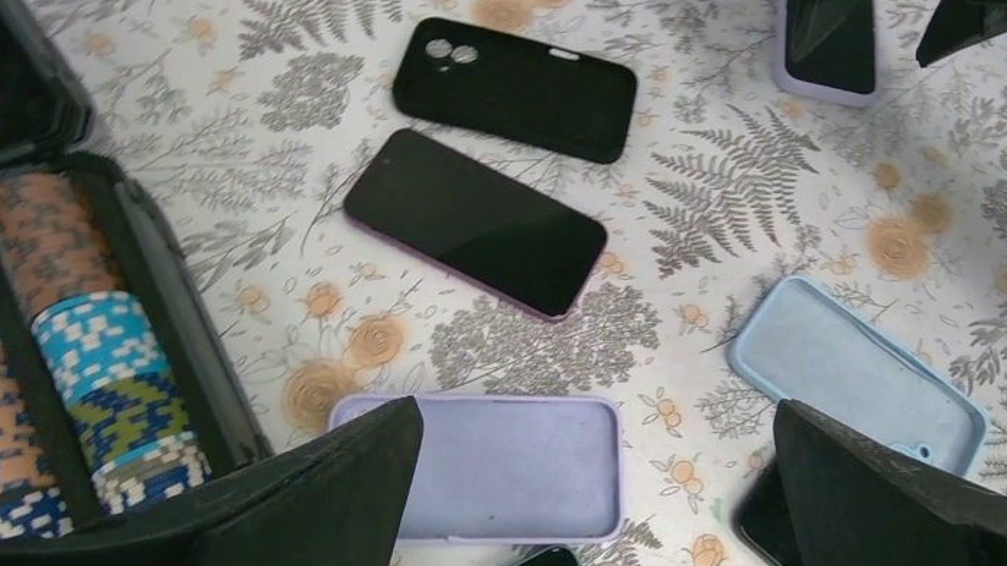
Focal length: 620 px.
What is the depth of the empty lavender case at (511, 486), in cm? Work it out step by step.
Physical size ≈ 7.5 cm
Edges: (511, 542), (513, 397)
Size in the image = √((513 - 511)² + (542 - 397)²) = 145 px
Distance = focal length · physical size / size in the image = 620 · 7.5 / 145 = 32.1 cm
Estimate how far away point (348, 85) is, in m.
0.395
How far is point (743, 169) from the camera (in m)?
0.414
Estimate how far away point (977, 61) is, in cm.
48.0
